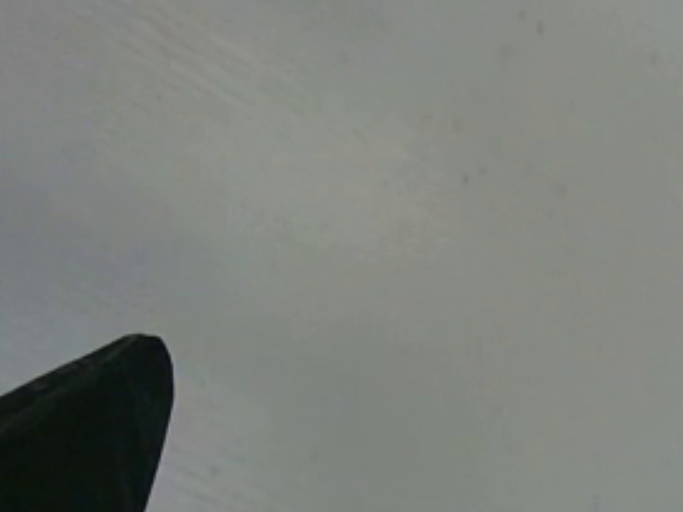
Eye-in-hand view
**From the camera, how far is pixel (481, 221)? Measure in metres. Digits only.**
0.333

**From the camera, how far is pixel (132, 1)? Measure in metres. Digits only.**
0.278

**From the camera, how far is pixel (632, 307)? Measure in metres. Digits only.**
0.366

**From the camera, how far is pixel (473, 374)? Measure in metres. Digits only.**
0.341

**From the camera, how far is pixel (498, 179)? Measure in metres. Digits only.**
0.333

